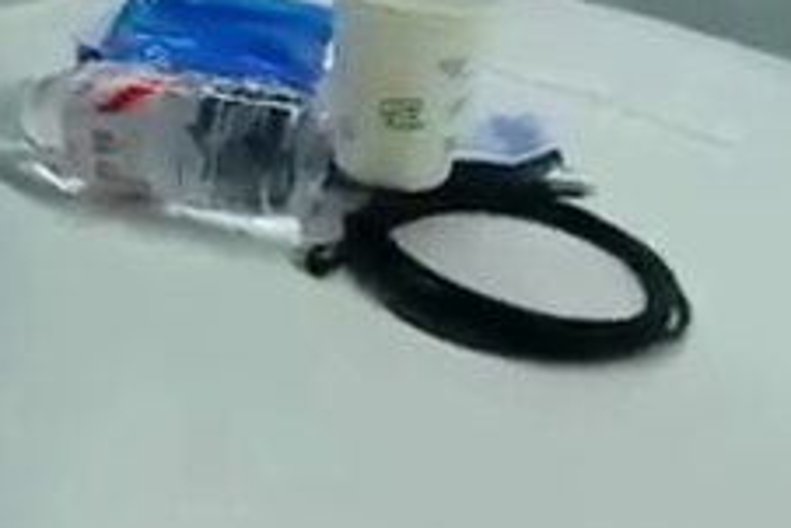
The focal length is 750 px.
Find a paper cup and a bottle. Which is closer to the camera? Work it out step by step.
Paper cup: pixel (411, 22), depth ≈ 26.8 cm
Bottle: pixel (117, 131), depth ≈ 30.2 cm
Comparison: 26.8 < 30.2
Closer to the camera: paper cup
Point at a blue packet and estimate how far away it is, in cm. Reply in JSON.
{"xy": [201, 26], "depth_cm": 37.8}
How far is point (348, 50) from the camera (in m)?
0.290
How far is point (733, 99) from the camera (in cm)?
66.3
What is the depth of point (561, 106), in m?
0.544
